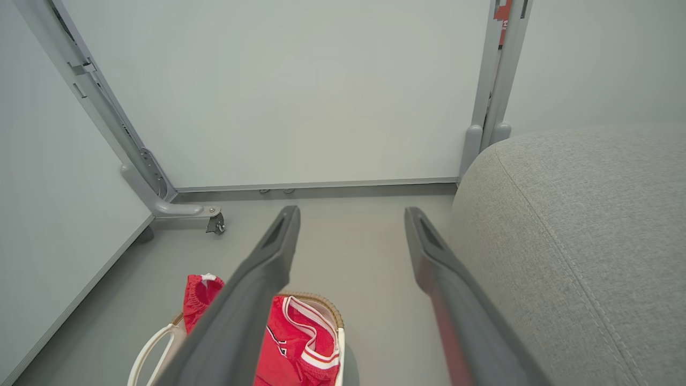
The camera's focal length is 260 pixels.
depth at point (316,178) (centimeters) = 81.5
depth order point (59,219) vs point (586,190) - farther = point (59,219)
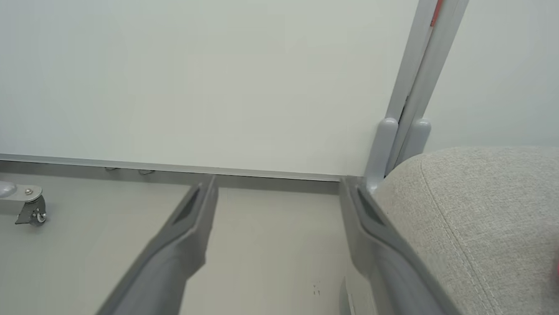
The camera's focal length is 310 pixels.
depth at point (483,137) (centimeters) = 65.9
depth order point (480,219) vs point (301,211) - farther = point (301,211)
